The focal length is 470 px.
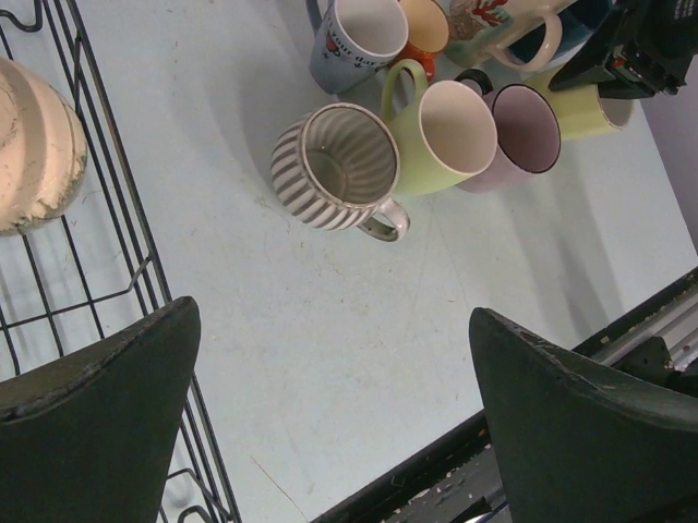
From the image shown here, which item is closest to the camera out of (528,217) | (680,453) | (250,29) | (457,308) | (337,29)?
(680,453)

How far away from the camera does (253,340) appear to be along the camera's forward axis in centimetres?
38.8

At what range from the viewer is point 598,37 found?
1.403 ft

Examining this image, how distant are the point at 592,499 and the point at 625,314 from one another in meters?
0.610

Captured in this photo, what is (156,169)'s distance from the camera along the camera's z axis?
37.4 centimetres

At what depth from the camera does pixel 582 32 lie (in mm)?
519

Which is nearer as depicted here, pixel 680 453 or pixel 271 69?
pixel 680 453

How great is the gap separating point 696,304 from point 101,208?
757 millimetres

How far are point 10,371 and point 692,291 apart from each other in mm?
813

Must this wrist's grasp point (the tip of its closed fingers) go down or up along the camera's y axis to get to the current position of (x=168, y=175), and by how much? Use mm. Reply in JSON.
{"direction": "up", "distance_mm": 88}

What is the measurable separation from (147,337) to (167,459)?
3.6 centimetres

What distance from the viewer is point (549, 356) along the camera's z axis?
10.0 centimetres

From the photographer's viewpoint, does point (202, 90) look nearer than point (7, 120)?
No

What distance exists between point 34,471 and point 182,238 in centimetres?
32.3

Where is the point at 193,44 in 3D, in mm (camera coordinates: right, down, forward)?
(-136, -190, 403)

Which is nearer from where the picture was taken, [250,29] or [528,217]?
[250,29]

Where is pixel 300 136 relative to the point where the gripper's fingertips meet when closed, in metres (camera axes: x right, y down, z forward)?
(-0.031, -0.112, 0.202)

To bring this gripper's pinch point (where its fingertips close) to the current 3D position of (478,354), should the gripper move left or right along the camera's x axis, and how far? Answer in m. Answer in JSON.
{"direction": "right", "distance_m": 0.044}

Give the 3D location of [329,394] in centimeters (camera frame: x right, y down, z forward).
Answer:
(-1.7, 11.7, 41.0)

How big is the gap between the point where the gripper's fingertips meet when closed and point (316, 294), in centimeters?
27.1

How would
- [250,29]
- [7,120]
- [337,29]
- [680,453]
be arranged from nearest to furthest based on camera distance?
1. [680,453]
2. [7,120]
3. [337,29]
4. [250,29]

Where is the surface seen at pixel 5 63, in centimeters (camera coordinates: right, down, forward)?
(-18.4, -10.6, 24.4)

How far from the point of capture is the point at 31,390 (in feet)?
0.257

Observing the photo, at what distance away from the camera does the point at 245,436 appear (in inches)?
14.71

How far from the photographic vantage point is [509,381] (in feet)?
0.384

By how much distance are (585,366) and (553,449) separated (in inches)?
0.70

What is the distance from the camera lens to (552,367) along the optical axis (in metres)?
0.095
